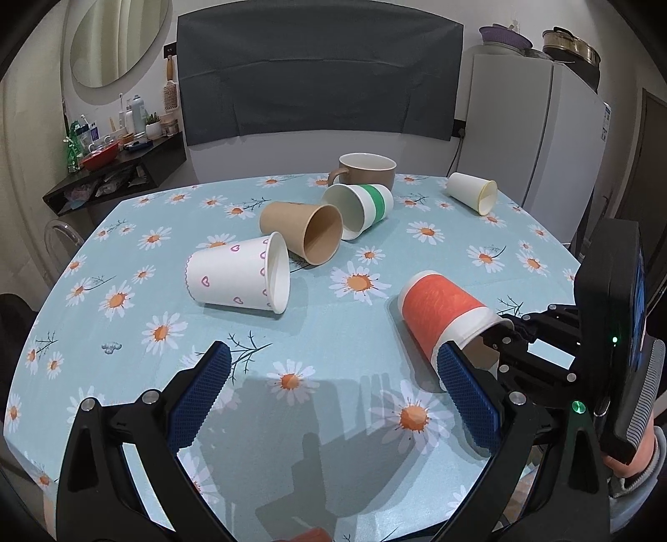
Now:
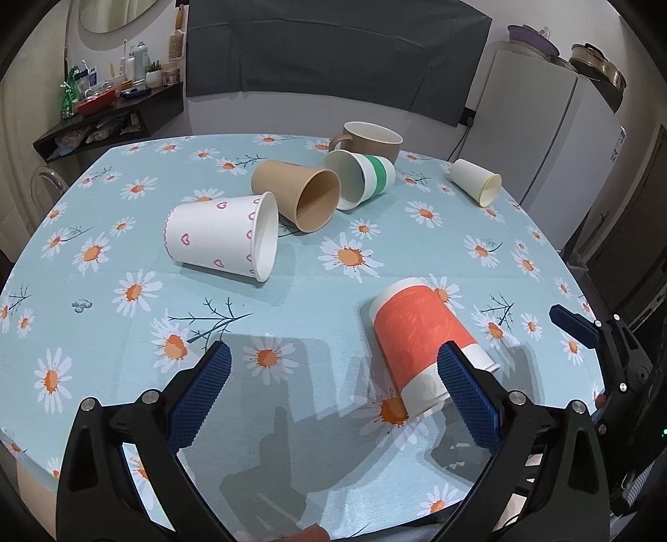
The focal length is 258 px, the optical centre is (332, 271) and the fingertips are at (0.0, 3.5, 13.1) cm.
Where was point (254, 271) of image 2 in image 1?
[271, 304]
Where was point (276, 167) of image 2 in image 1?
[280, 208]
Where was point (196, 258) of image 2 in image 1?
[217, 298]
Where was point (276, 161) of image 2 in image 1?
[280, 202]
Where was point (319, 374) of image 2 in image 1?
[340, 392]
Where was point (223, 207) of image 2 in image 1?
[236, 249]
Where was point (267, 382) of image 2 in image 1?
[291, 403]
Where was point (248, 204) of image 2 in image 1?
[258, 244]
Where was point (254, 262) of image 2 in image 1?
[270, 296]
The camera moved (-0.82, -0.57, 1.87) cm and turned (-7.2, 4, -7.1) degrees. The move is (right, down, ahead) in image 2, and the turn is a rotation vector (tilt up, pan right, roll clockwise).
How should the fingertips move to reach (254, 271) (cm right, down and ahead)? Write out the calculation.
Match in image 1: (271, 304)
Lens distortion: small
Without the rotation = (271, 304) rotated by (7.2, -4, 7.1) degrees = (250, 263)
Shift in y = 263 - 271 = -8 px, too small to triangulate
Depth by eye ~ 18.8 cm
Right of the camera ~ -5.9 cm
Down from the camera ~ 0.0 cm
Offset = (right, down, depth) - fingertips = (-5.9, 0.0, 18.8) - (0.0, 3.5, 13.1) = (-5.9, -3.5, 5.7) cm
Between the fingers? no
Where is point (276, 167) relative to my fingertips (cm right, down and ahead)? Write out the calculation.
Match in image 1: (280, 208)
Lens distortion: small
Without the rotation = (280, 208) rotated by (7.2, -4, 7.1) degrees = (269, 164)
Shift in x = 269 - 276 = -7 px, too small to triangulate
Depth by eye ~ 25.8 cm
Right of the camera ~ -6.1 cm
Down from the camera ~ -11.3 cm
Offset = (right, down, depth) - fingertips = (-6.1, -11.3, 25.8) - (0.0, 3.5, 13.1) = (-6.1, -14.8, 12.7) cm
Between the fingers? no
